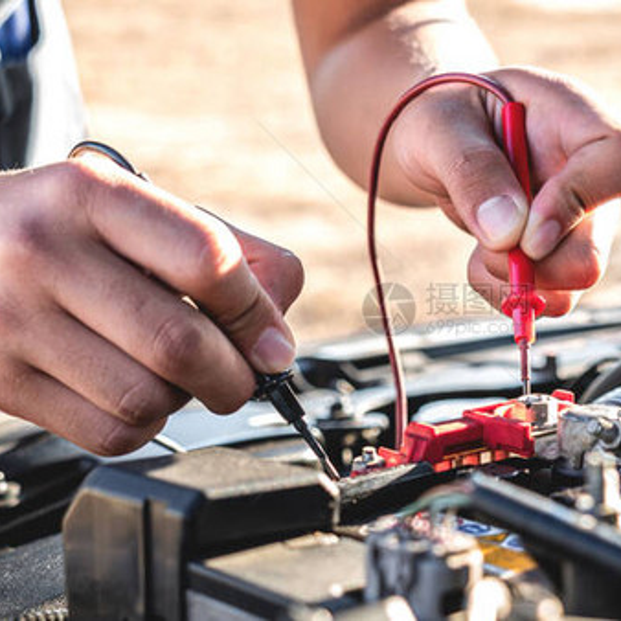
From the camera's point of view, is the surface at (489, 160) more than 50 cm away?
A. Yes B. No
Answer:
A
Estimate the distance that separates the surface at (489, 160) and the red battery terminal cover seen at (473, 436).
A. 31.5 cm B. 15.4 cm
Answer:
B
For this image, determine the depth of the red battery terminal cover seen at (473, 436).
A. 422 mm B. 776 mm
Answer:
B
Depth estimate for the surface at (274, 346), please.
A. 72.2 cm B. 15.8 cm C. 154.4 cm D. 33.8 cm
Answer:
A
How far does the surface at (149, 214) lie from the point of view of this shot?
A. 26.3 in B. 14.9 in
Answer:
A
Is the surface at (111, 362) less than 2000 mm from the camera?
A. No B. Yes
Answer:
B
